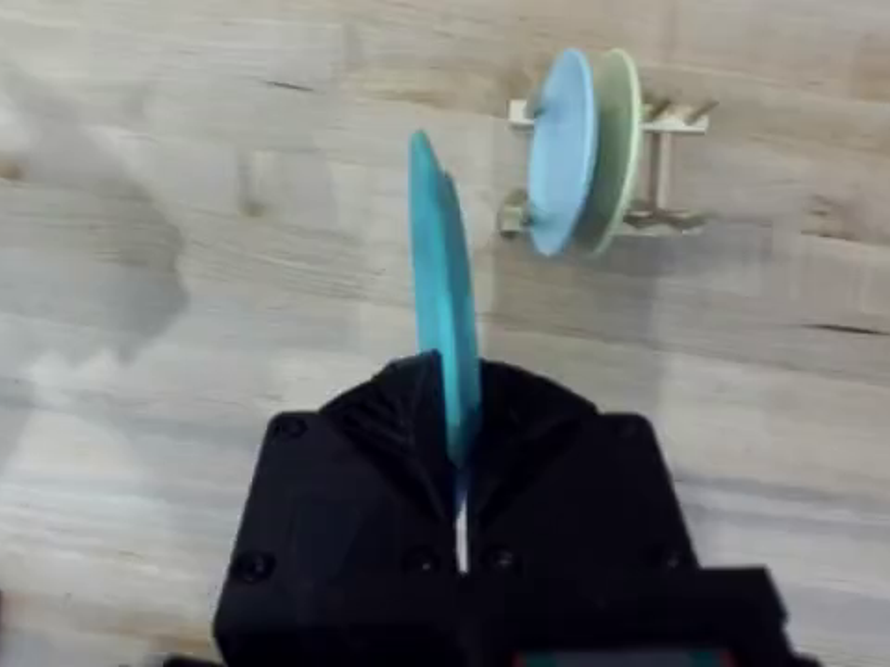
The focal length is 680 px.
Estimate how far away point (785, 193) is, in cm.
44.6
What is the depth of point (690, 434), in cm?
46.1
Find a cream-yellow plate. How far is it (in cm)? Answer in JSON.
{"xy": [616, 75], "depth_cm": 35.4}
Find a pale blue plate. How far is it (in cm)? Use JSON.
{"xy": [562, 163], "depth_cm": 37.4}
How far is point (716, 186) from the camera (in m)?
0.45
